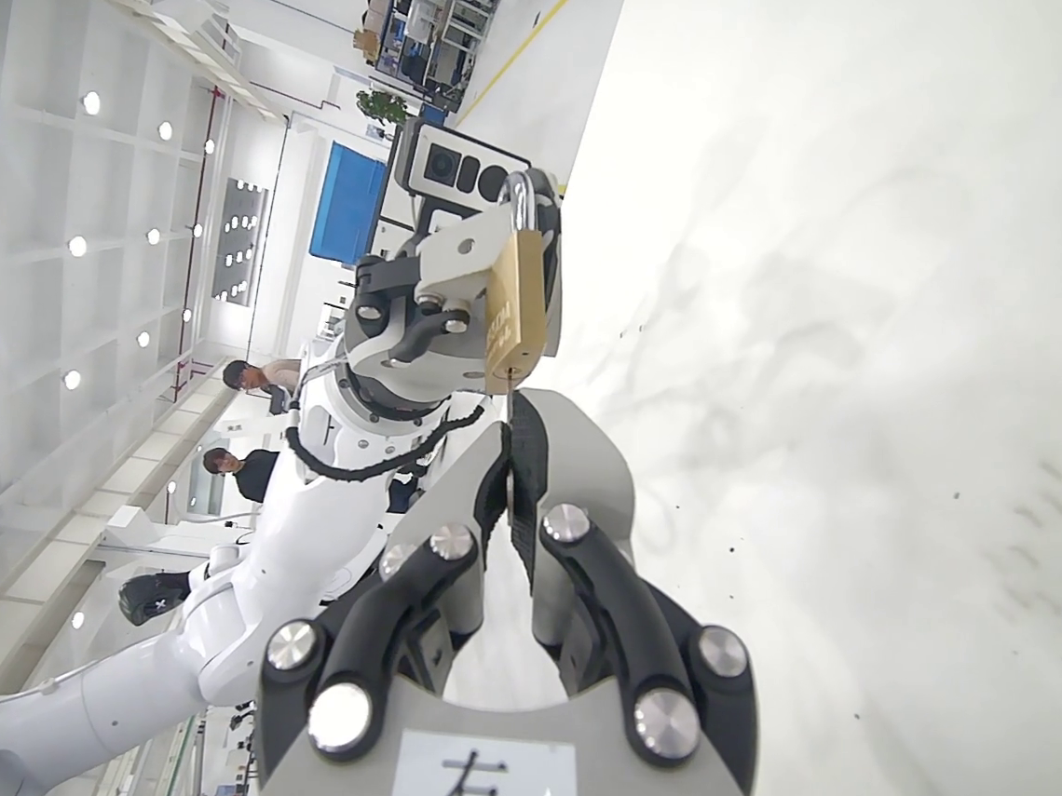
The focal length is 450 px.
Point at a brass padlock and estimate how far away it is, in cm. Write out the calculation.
Pixel: (514, 348)
Edge pixels: (516, 231), (516, 384)
Size in pixels = 384 - 231 = 153 px
True size ≈ 4.2 cm
Distance = focal length × true size / size in pixels = 450 × 4.2 / 153 = 12.4 cm
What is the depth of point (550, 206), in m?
0.127
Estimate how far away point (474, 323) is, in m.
0.162
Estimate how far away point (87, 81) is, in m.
3.285
